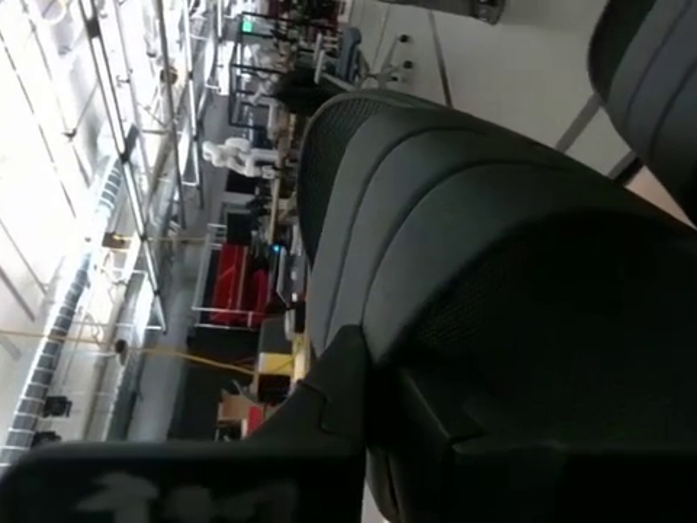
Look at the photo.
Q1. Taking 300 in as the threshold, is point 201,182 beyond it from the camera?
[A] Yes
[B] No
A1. [B] No

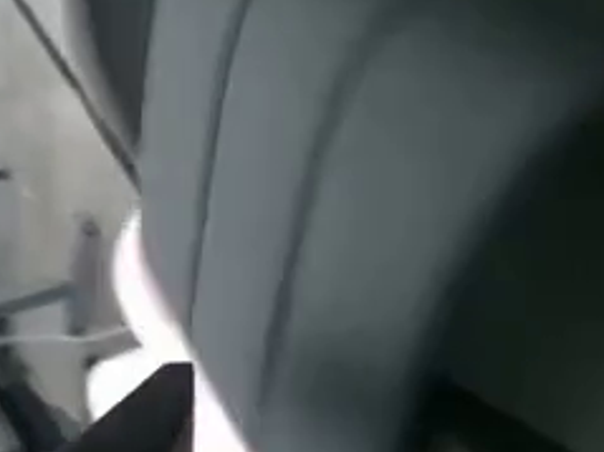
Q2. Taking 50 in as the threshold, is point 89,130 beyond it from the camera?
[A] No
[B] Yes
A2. [B] Yes

